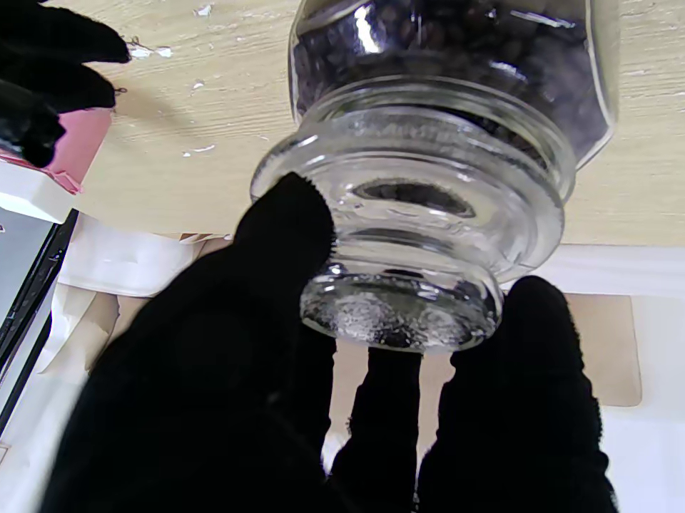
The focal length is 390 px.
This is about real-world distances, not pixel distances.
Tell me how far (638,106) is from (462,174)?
233 millimetres

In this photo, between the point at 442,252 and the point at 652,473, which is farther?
the point at 652,473

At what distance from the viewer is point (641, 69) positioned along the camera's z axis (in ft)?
0.716

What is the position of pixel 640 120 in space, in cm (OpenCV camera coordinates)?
(20.5, -9.3, 25.2)

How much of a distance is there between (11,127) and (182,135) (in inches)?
13.42

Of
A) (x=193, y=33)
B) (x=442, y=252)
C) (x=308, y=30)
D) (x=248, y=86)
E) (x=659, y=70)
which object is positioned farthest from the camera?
(x=248, y=86)

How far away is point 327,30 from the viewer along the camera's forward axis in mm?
113

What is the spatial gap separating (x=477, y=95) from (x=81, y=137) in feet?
1.368

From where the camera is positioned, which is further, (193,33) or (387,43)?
(193,33)

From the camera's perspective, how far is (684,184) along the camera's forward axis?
0.296 m

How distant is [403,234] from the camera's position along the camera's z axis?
3.85 inches

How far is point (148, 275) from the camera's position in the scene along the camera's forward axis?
0.907 m

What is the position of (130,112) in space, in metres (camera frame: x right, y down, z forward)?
(-0.217, -0.148, 0.422)

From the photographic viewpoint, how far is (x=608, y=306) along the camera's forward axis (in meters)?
0.382

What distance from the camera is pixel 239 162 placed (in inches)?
18.25

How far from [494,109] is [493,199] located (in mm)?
23

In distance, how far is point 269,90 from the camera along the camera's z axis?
331 mm

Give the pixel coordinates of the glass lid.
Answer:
(404, 313)
